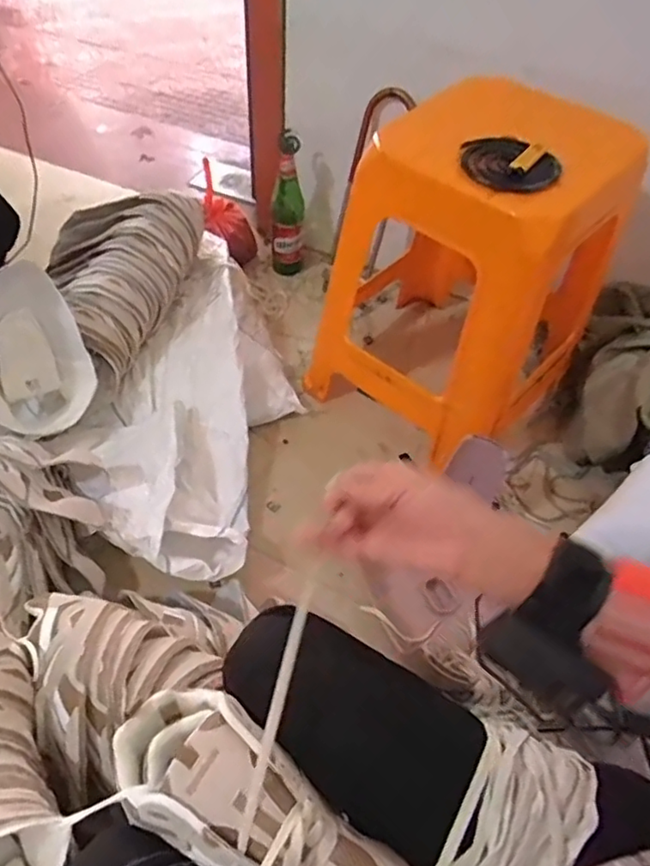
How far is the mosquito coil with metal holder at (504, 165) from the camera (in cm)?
70.8
